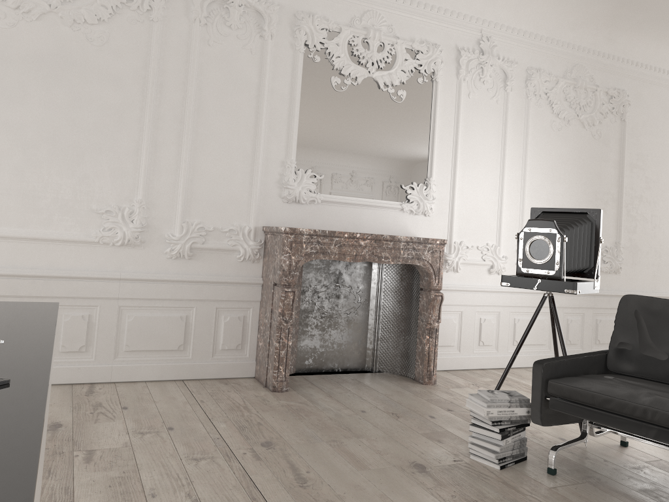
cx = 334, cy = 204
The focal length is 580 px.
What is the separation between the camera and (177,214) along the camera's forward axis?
4.50 m

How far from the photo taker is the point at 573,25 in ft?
20.3

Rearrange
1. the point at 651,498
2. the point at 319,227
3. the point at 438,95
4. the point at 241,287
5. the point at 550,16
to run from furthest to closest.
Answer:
1. the point at 550,16
2. the point at 438,95
3. the point at 319,227
4. the point at 241,287
5. the point at 651,498

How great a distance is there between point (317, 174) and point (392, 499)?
2878 mm

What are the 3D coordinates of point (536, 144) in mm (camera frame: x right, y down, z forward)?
(2113, -629, 6056)

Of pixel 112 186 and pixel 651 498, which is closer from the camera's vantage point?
pixel 651 498

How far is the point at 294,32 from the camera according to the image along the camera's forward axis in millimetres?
4949

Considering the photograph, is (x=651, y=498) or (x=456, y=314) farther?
(x=456, y=314)

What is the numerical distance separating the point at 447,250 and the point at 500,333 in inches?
41.7

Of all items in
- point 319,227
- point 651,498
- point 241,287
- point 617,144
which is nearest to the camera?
point 651,498

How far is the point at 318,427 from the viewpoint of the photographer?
11.8 ft

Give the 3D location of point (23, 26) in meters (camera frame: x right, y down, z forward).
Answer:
(-2.20, -1.26, 4.09)

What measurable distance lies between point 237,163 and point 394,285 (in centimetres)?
181

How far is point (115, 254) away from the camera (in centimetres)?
431

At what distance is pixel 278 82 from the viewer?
488cm

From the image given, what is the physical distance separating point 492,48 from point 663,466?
3.96m

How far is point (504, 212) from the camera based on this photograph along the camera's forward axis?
5853mm

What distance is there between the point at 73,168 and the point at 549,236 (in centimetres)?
338

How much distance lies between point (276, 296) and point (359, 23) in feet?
8.38

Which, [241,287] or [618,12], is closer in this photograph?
[241,287]

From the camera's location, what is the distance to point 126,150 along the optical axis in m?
4.36

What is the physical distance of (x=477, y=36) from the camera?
226 inches

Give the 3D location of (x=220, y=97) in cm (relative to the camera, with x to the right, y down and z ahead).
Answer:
(-92, -87, 467)
